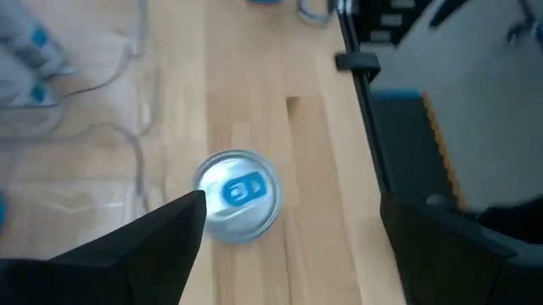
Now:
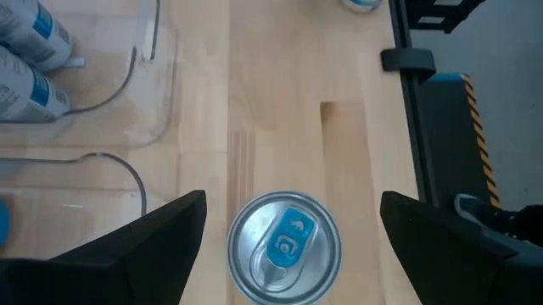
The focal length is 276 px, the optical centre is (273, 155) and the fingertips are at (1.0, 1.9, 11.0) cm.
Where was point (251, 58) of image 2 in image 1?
[224, 63]
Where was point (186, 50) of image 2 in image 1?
[166, 58]
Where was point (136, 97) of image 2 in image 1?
[123, 99]
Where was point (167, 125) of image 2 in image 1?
[153, 121]
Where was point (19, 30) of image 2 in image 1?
[20, 39]
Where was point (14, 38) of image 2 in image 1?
[16, 44]
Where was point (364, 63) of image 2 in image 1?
[321, 65]
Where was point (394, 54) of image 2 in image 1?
[345, 57]
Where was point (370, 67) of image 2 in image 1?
[326, 68]
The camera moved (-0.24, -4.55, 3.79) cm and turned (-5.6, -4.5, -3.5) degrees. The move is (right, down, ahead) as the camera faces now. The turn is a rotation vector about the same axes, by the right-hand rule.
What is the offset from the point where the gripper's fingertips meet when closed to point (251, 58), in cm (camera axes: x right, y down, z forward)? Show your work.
Same point in image 1: (224, 63)
Lens distortion: small
Corrected for the turn = (224, 63) rotated by (5.6, 4.5, 3.5) degrees = (251, 31)
Disparity in y = 31 - 58 = -27 px
Pixels from centre = 31 - 155 = -124 px
Depth = (focal length * move down - pixels from centre * move ahead) / disparity = (276 * (-4.55) - (-124) * 3.79) / (-27) = (-1255.8 - (-469.96)) / (-27) = -785.84 / (-27) = 29.1 cm
Right of the camera = (x - centre x) * depth / focal length = (251 - 273) * 29.1 / 276 = -2.3 cm
Down from the camera = (y - centre y) * depth / focal length = (58 - 155) * 29.1 / 276 = -10.2 cm
Offset = (right, down, depth) - fingertips = (-2.3, -10.2, 29.1) - (1.0, 1.9, 11.0) = (-3.3, -12.1, 18.1) cm
Between the fingers? no
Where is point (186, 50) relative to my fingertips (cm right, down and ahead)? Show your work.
Same point in image 1: (166, 58)
Lens distortion: small
Corrected for the turn = (166, 58) rotated by (5.6, 4.5, 3.5) degrees = (193, 24)
Disparity in y = 24 - 50 = -26 px
Pixels from centre = 24 - 155 = -131 px
Depth = (focal length * move down - pixels from centre * move ahead) / disparity = (276 * (-4.55) - (-131) * 3.79) / (-26) = (-1255.8 - (-496.49)) / (-26) = -759.31 / (-26) = 29.2 cm
Right of the camera ≈ -9.3 cm
Down from the camera ≈ -11.2 cm
Offset = (right, down, depth) - fingertips = (-9.3, -11.2, 29.2) - (1.0, 1.9, 11.0) = (-10.3, -13.1, 18.2) cm
Between the fingers? no
